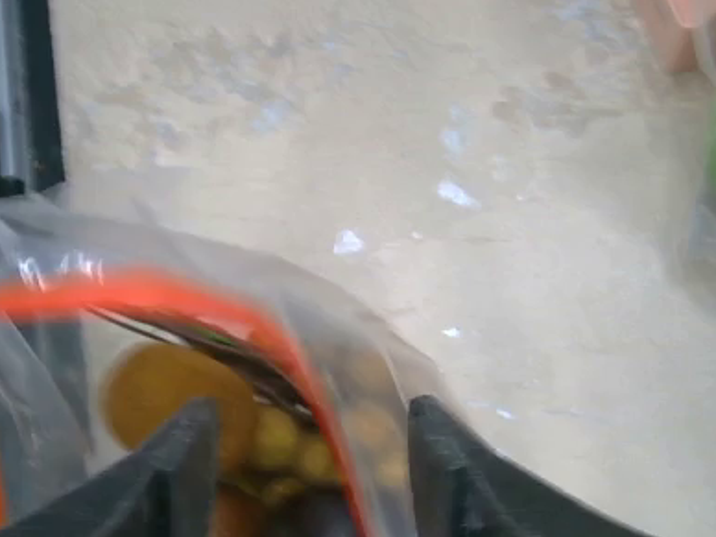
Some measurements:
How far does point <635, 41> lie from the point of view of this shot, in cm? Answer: About 46.3 centimeters.
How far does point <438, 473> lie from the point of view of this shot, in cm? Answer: About 11.3 centimeters.
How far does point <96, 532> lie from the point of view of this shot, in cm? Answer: About 7.5 centimeters.
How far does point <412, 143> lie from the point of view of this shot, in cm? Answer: About 46.3 centimeters.
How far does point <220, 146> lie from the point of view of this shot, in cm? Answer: About 48.7 centimeters.
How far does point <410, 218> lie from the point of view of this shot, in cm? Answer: About 44.5 centimeters.
